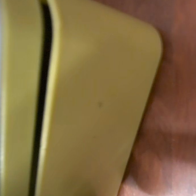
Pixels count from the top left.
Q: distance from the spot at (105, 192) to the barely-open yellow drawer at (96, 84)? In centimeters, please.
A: ~6.9 centimeters
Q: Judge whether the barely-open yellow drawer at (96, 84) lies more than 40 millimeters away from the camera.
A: Yes.
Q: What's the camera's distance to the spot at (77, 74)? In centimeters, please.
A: I'd estimate 6.8 centimeters.
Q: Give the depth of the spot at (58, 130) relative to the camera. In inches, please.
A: Estimated at 2.8 inches.
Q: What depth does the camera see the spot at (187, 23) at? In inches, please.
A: About 3.6 inches from the camera.
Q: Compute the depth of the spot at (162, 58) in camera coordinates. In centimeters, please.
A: The depth is 10.2 centimeters.
